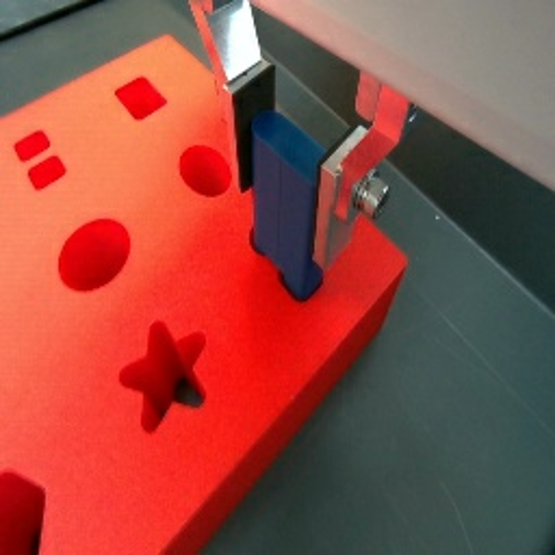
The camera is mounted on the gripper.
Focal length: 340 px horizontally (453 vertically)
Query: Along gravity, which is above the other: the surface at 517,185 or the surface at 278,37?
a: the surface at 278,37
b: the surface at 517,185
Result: b
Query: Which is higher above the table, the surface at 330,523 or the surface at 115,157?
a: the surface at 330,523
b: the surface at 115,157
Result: b
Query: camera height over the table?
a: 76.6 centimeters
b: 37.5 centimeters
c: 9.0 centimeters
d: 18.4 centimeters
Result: d
